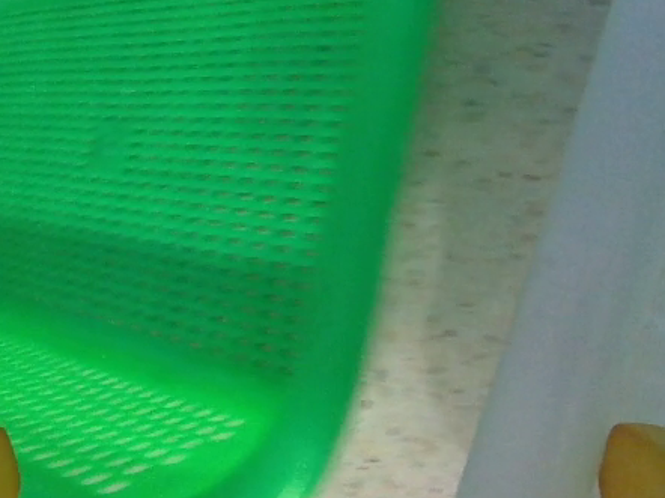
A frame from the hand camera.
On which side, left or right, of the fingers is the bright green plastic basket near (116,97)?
Left
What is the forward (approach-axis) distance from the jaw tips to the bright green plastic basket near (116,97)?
About 23.4 cm
